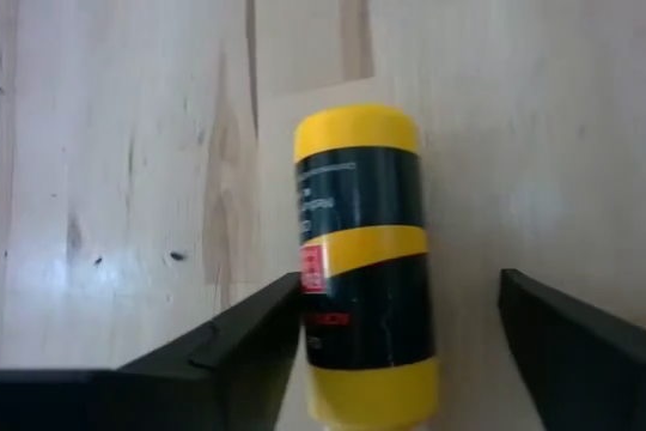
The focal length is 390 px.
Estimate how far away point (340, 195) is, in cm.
8.5
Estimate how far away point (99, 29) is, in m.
0.144
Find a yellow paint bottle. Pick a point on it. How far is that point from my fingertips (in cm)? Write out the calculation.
Where the fingertips would meet: at (404, 286), depth ≈ 11.0 cm
Yellow paint bottle: at (373, 390), depth ≈ 8.0 cm
Ahead = object depth − fingertip depth = 8.0 − 11.0 = -3.0 cm
Right of the fingertips ≈ -0.9 cm
Down from the fingertips ≈ 1.7 cm
Total distance = √(ahead² + right² + down²) = √((-3.0)² + (-0.9)² + 1.7²) = 3.6 cm
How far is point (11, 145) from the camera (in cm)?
15.2
